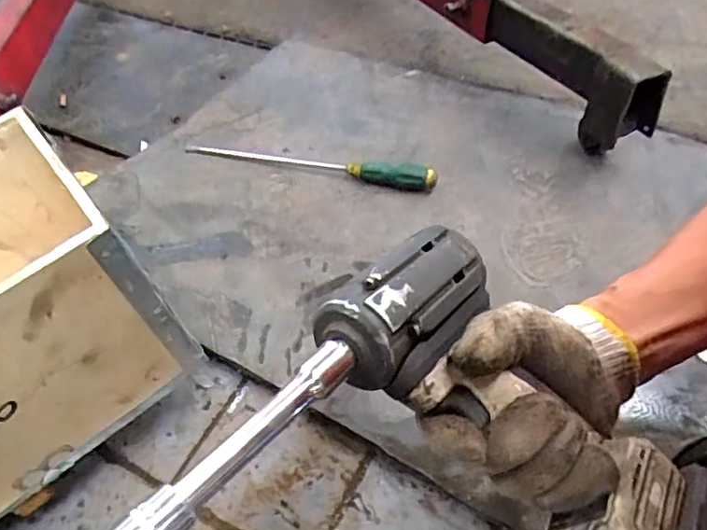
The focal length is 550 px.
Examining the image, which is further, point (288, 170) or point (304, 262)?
point (288, 170)

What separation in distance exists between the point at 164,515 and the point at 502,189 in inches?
25.83

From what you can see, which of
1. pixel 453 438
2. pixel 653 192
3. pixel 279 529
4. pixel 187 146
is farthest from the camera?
pixel 187 146

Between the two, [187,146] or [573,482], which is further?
[187,146]

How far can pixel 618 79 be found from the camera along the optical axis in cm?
68.2

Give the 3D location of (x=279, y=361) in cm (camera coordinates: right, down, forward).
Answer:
(-7.9, 10.1, 58.6)

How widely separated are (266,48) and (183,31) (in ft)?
0.616

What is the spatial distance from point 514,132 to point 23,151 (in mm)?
671

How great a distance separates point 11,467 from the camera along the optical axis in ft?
1.404

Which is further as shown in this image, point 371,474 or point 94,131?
point 94,131

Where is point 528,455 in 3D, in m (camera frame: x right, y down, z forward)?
(0.091, 0.100, 0.302)

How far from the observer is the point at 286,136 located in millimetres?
858

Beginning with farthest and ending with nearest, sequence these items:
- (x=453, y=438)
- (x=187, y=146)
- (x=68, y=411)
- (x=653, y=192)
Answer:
(x=187, y=146)
(x=653, y=192)
(x=68, y=411)
(x=453, y=438)

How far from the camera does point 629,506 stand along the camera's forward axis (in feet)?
0.962

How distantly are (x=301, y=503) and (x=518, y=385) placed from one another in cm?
28.2

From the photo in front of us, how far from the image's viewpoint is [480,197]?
77.0cm

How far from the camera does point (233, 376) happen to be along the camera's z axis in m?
0.598

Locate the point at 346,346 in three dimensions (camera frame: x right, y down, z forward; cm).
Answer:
(-0.4, 4.3, 29.9)

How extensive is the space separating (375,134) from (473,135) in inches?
5.81

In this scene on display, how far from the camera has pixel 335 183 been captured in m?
0.788

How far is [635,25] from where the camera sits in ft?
3.491

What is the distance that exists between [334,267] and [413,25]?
67.1cm

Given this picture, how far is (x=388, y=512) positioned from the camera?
1.670 feet
